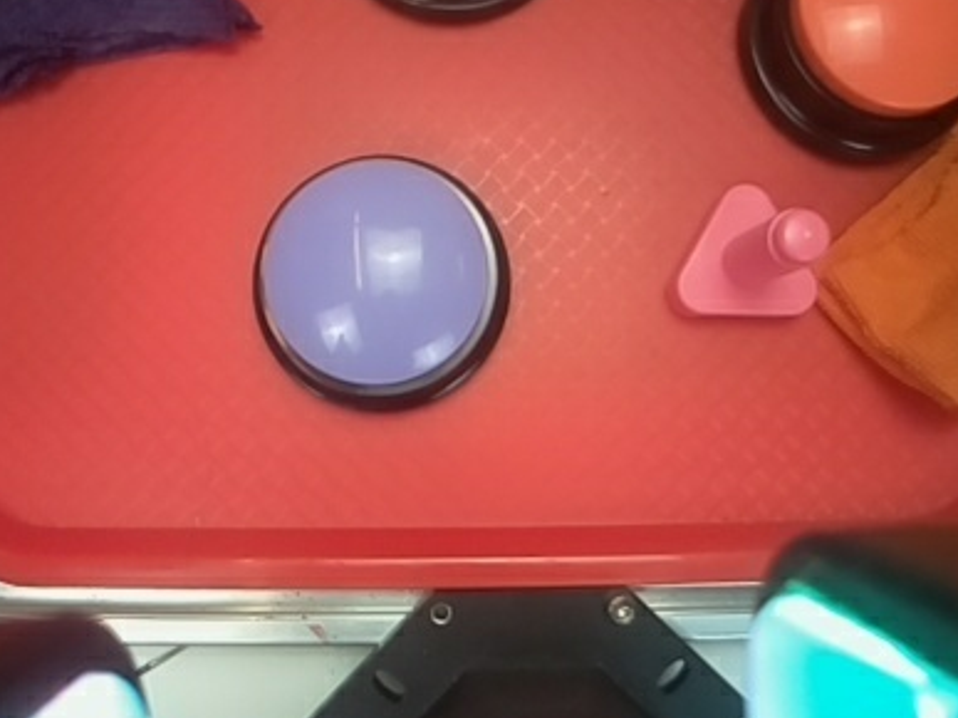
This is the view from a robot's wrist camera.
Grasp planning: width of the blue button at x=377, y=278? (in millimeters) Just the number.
78
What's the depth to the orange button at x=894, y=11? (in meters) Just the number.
0.262
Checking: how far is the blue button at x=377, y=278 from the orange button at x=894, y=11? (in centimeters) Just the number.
19.3
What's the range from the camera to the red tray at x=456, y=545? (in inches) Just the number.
10.8
